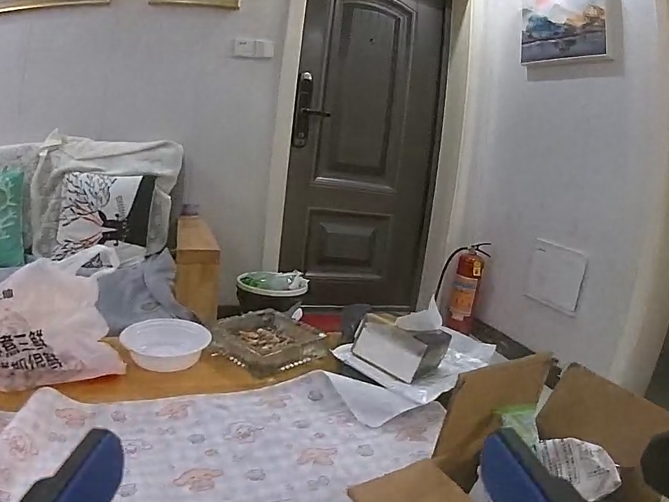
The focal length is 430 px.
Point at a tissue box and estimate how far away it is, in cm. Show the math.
Position in the image: (407, 356)
Opposite edges: (393, 376), (404, 329)
Size in pixels = √((404 − 393)² + (376 − 329)²) = 48 px
Physical size ≈ 6.5 cm
Distance = focal length × physical size / size in pixels = 430 × 6.5 / 48 = 58.2 cm
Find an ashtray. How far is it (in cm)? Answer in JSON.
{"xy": [294, 346], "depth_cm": 64.8}
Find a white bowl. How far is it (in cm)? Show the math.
Position in the image: (165, 346)
Opposite edges: (123, 345), (207, 345)
Size in pixels = 207 − 123 = 84 px
Physical size ≈ 12.7 cm
Distance = focal length × physical size / size in pixels = 430 × 12.7 / 84 = 65.0 cm
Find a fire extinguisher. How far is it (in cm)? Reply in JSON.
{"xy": [469, 267], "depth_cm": 206.1}
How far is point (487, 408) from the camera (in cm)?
29.8
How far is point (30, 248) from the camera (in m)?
1.444
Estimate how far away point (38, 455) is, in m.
0.381
